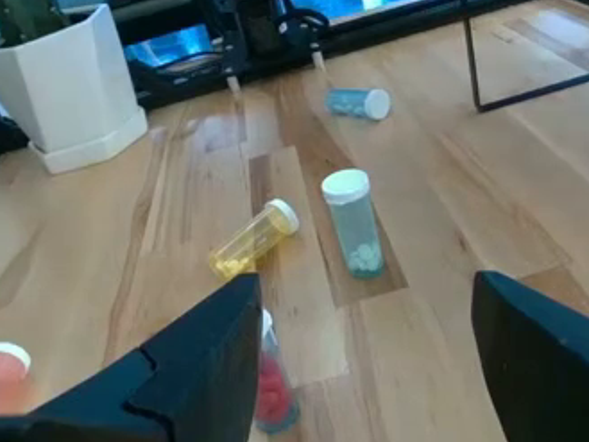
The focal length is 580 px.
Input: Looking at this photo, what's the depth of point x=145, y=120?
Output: 0.665 metres from the camera.
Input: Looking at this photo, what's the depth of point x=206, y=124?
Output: 0.627 metres from the camera.
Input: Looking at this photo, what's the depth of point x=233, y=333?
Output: 0.082 metres from the camera.
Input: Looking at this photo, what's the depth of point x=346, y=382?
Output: 0.283 metres from the camera.
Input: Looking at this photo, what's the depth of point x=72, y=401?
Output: 0.063 metres from the camera.
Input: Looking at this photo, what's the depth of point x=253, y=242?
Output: 0.389 metres from the camera.
